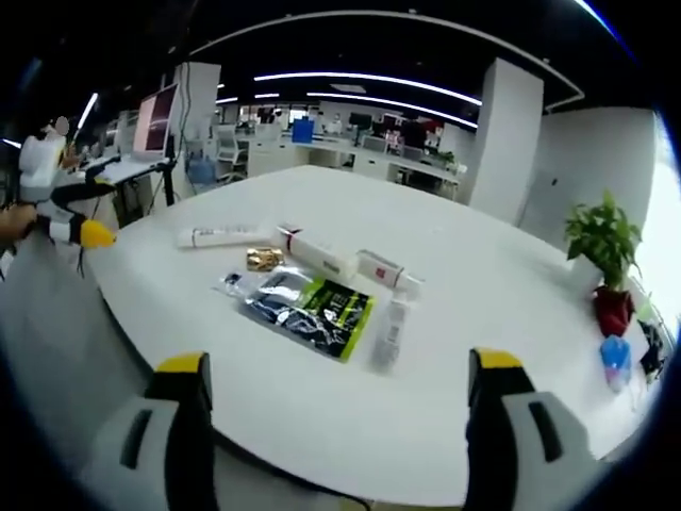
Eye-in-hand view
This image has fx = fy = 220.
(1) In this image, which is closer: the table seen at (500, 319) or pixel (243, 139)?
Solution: table seen at (500, 319)
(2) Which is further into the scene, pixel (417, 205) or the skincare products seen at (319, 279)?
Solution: pixel (417, 205)
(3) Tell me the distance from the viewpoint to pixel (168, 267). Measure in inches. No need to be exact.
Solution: 12
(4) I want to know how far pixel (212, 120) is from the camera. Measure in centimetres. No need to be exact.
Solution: 294
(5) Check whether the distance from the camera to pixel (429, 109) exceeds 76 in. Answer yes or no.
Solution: yes
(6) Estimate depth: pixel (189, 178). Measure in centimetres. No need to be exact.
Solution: 288
